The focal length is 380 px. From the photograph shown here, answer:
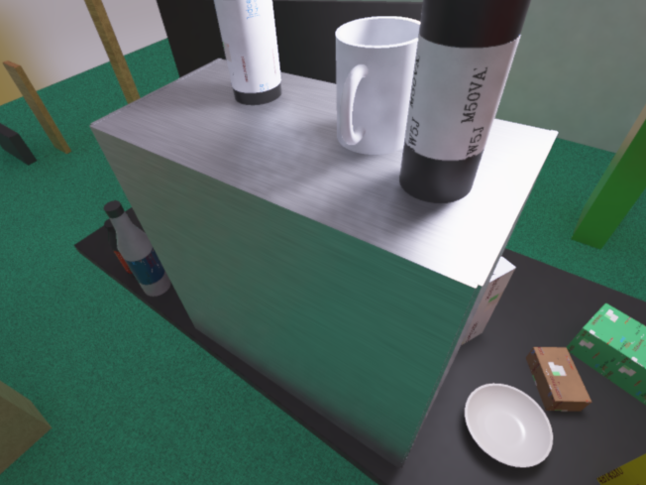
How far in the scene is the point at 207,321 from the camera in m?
0.66

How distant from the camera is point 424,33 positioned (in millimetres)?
239

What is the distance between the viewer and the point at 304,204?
31.3 centimetres

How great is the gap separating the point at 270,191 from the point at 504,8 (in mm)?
201

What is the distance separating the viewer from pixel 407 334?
1.068 feet

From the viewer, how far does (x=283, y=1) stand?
0.67 m

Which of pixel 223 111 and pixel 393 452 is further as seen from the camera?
pixel 393 452

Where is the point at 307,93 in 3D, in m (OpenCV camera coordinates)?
(-0.020, -0.178, 0.458)

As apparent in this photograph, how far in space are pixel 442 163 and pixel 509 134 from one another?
0.14 m

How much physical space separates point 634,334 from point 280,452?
117.4 cm

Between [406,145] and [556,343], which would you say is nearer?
[406,145]

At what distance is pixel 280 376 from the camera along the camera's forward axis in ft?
2.01

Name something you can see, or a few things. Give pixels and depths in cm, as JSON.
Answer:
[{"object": "mug", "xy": [376, 82], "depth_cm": 31.3}, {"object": "box", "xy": [557, 379], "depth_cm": 61.3}, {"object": "bottle", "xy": [138, 252], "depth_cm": 71.0}, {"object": "bowl", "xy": [508, 424], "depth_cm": 59.8}]

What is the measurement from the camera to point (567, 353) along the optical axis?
2.111ft

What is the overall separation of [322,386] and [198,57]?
71.1 centimetres

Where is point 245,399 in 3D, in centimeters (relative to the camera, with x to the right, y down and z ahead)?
(-32.2, 64.5, 151.3)

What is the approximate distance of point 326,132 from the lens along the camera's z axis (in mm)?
393
